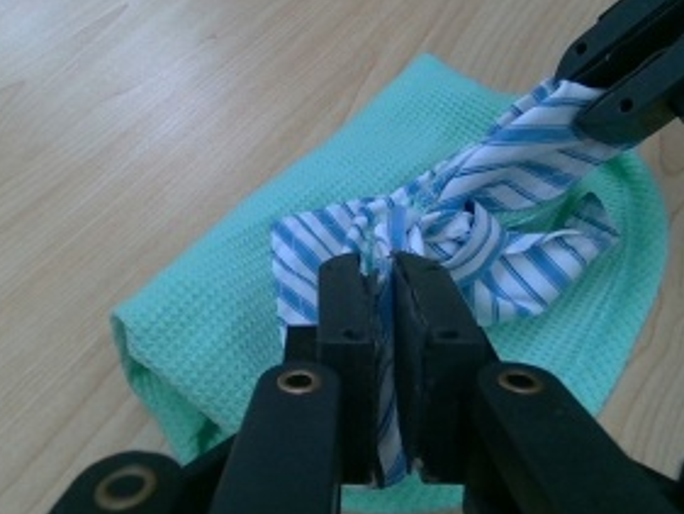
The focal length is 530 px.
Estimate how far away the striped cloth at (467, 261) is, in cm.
15.6
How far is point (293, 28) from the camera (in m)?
0.263
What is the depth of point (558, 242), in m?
0.151
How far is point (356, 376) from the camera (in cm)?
7.8
